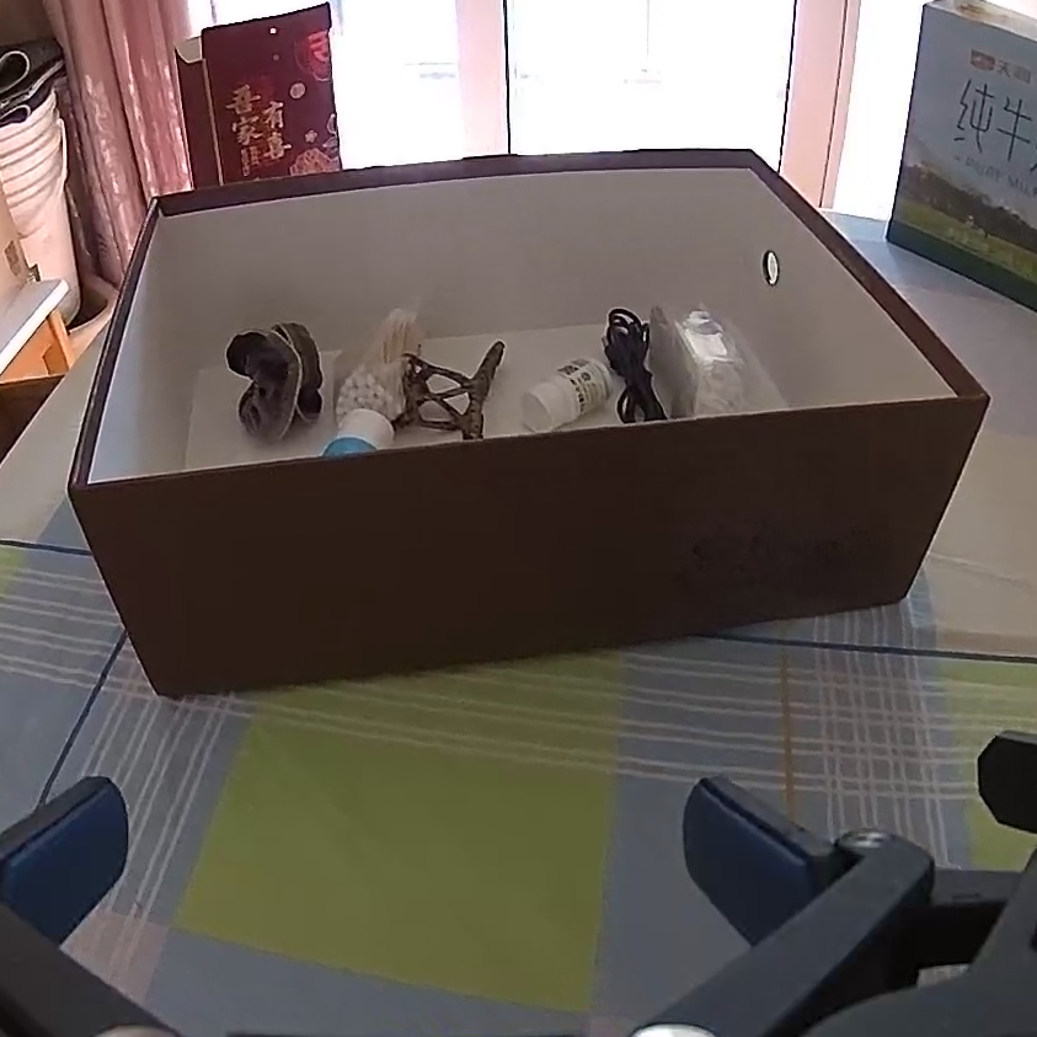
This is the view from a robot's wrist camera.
To shift a digital zoom from framing the small white bottle at (570, 391) to framing the dark hair clip, which horizontal direction must the view pan in the image, right or left? Return JSON.
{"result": "left"}
To carry something from the small white bottle at (570, 391) over to the dark hair clip, which direction in the camera image does the arm travel, right or left? Return JSON.
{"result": "left"}
